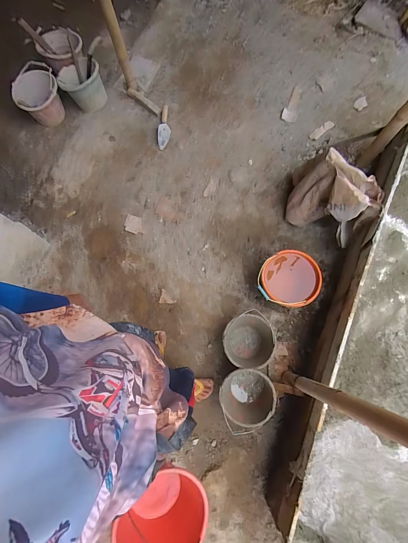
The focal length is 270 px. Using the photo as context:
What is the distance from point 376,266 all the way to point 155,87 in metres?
1.863

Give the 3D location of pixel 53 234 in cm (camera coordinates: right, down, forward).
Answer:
(-87.5, -21.5, 153.7)

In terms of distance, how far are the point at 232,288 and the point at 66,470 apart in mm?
1243

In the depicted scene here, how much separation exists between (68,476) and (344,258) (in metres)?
1.379

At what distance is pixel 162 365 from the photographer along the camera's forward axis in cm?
53.8

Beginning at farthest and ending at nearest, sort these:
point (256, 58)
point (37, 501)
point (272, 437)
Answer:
point (256, 58)
point (272, 437)
point (37, 501)

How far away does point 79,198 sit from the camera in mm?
1628

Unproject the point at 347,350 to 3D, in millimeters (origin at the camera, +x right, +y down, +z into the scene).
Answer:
(670, 370, 1248)

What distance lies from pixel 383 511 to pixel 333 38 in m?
2.745

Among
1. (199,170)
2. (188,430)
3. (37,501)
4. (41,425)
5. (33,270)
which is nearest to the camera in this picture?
(37,501)

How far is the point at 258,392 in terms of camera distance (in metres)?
1.255

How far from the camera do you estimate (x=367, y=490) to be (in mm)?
1089

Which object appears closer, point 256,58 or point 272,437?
point 272,437

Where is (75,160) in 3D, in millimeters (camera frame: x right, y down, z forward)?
(-846, -727, 1752)

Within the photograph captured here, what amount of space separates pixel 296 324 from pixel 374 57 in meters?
1.895

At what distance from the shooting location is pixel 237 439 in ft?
4.007

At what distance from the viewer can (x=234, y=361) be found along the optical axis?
46.34 inches

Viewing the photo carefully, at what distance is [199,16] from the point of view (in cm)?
216.0

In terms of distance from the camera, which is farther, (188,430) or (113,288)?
(113,288)

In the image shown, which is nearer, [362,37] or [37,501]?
[37,501]

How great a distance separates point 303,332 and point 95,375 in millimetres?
1221

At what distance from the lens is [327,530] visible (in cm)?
103.2

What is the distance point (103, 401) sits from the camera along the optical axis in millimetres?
295
